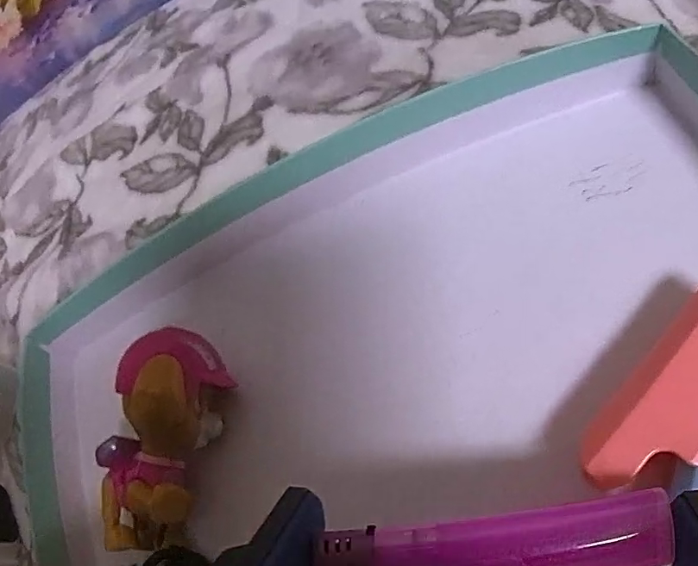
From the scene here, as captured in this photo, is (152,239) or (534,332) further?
(152,239)

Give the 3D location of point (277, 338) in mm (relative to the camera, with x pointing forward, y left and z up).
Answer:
(184, 25, -19)

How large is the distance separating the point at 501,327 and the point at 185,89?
0.231 meters

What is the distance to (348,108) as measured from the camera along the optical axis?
224mm

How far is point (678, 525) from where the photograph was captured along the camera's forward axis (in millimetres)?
84

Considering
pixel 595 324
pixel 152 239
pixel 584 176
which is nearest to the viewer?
pixel 595 324

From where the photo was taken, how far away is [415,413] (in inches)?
6.05

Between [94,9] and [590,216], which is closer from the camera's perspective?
[590,216]

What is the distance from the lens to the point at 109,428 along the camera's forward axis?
0.203m

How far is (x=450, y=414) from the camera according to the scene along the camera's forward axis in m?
0.149

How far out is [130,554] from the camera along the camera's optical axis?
0.576 feet

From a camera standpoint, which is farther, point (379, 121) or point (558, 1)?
point (558, 1)

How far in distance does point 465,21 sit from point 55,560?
0.945ft

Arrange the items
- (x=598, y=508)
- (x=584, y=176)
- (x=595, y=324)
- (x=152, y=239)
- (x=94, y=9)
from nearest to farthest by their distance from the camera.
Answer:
(x=598, y=508) → (x=595, y=324) → (x=584, y=176) → (x=152, y=239) → (x=94, y=9)

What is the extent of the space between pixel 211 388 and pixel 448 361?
77 millimetres

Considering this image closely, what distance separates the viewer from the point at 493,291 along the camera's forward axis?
16.0 centimetres

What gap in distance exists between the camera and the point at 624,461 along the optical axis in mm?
107

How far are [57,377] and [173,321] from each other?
0.069 metres

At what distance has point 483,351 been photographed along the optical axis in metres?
0.153

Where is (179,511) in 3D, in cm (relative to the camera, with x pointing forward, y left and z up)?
(14.4, 5.4, -6.5)

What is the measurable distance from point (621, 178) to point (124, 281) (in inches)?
7.50

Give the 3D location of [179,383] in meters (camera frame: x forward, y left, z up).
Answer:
(0.151, 0.052, -0.028)

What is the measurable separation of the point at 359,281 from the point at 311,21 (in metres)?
0.170
